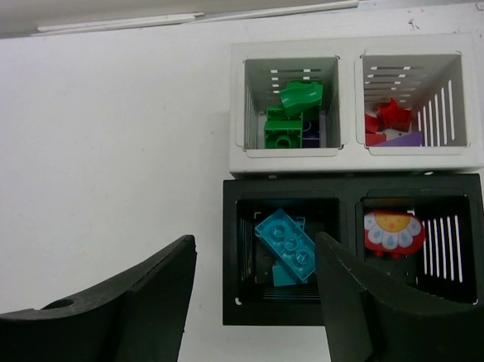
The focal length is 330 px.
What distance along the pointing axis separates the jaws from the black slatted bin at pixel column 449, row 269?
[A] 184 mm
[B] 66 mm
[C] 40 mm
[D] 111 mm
C
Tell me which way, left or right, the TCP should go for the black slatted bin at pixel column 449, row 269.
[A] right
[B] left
A
